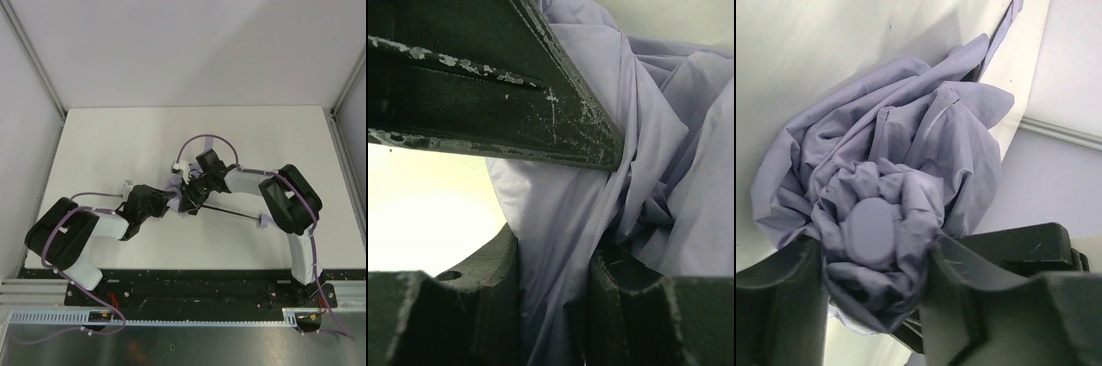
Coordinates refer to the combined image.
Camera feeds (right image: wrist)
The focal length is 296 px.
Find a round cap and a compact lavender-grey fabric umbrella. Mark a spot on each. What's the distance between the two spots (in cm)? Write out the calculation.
Round cap: at (870, 229), depth ≈ 10.6 cm
Compact lavender-grey fabric umbrella: at (884, 176), depth ≈ 11.7 cm
Gap in the image plane ≈ 2.0 cm
Depth gap = 11.7 − 10.6 = 1.1 cm
Straight-line distance = √(gap in the image plane² + depth gap²) = √(2.0² + 1.1²) = 2.3 cm
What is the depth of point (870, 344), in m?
0.343
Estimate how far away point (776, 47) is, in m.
0.097
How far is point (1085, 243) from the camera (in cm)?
15.3
